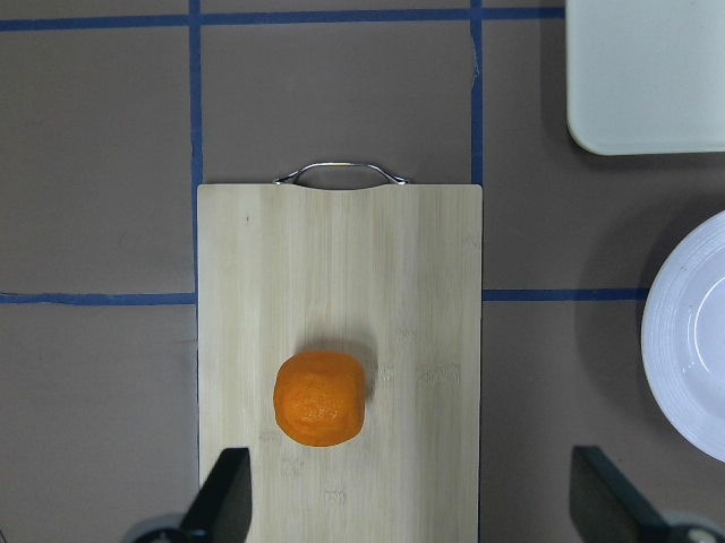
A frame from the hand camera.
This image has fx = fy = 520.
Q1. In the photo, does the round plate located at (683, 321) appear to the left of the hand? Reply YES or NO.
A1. NO

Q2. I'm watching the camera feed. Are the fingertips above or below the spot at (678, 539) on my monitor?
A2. above

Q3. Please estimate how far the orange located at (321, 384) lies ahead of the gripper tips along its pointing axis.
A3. about 0.222 m

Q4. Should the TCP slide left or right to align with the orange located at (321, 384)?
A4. left

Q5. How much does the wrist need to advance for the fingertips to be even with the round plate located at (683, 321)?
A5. about 0.267 m

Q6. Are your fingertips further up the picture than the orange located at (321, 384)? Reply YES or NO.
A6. NO

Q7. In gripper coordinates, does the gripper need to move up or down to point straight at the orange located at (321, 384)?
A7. down

